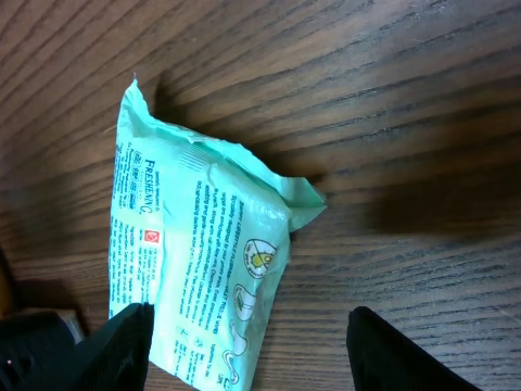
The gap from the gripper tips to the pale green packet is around 3 cm.
